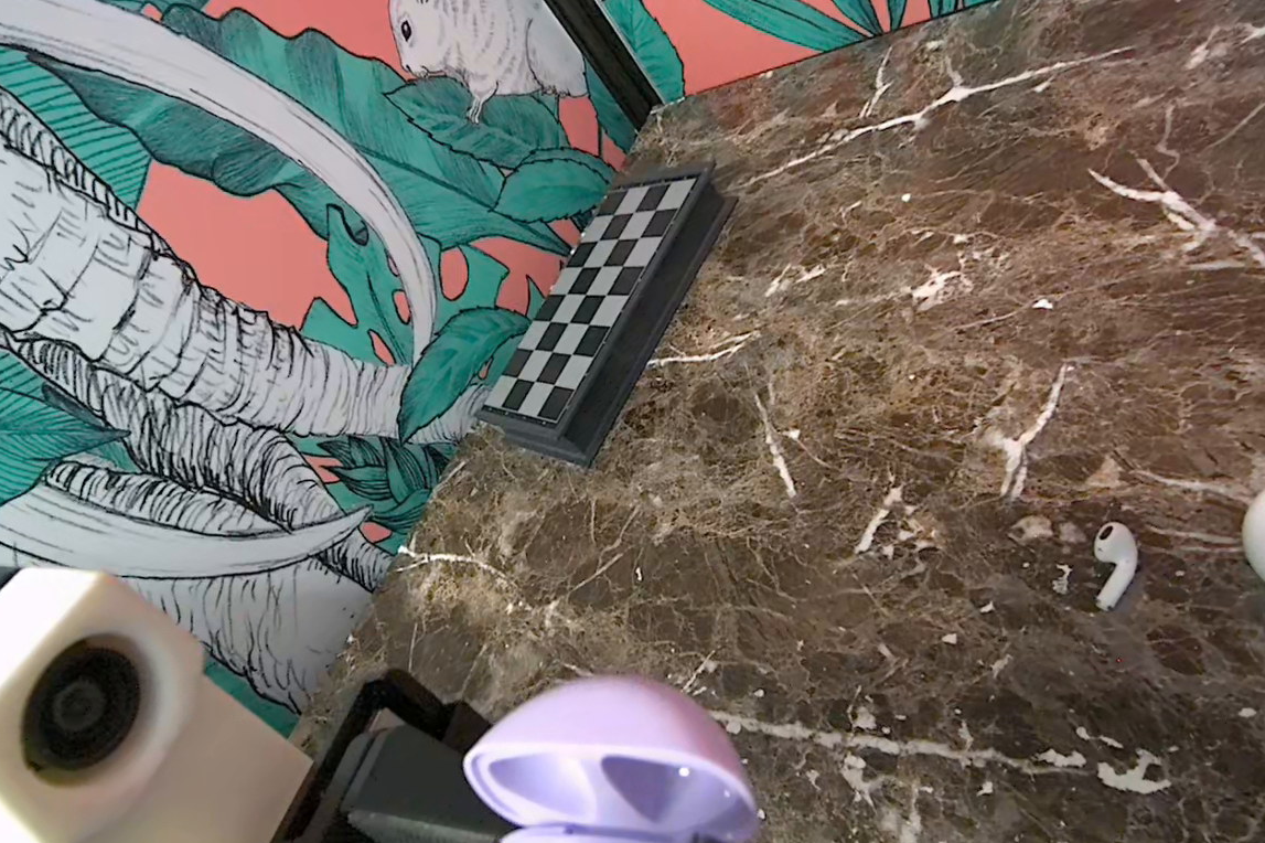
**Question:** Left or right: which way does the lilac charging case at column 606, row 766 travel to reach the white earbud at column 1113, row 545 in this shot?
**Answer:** right

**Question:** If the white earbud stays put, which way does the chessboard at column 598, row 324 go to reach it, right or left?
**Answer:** right

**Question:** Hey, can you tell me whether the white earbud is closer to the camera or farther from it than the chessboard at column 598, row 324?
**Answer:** closer

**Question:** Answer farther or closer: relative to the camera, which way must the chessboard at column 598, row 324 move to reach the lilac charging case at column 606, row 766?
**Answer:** closer

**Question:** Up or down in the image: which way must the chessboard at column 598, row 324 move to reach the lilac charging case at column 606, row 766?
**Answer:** down

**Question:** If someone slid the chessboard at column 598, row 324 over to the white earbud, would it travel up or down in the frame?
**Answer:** down

